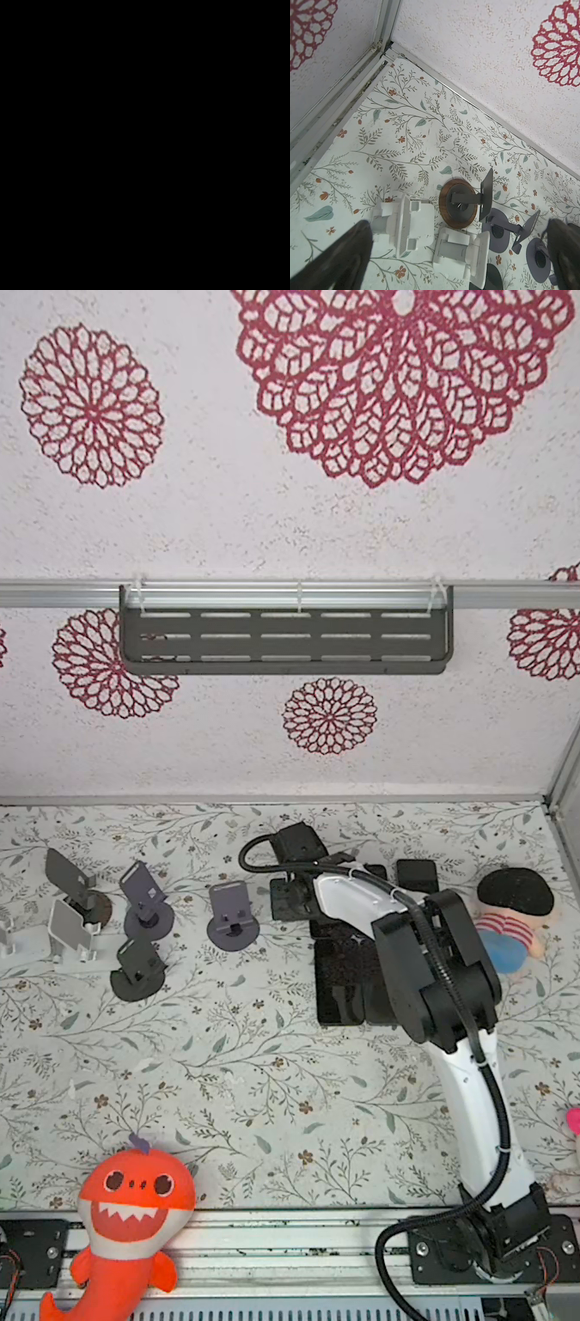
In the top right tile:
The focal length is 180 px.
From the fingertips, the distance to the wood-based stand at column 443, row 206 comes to 29.3 cm.
